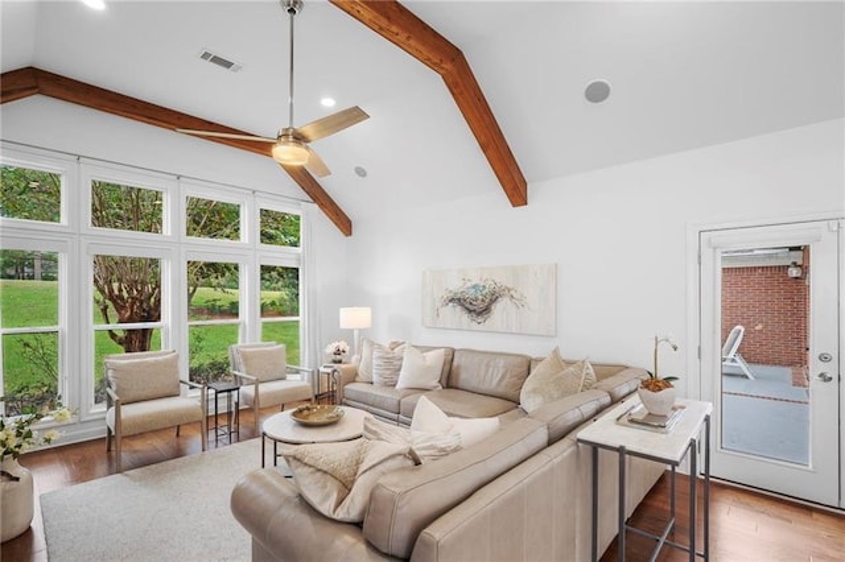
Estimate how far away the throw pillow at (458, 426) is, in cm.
185.7
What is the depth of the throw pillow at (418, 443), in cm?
164.0
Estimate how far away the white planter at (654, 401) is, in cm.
218.6
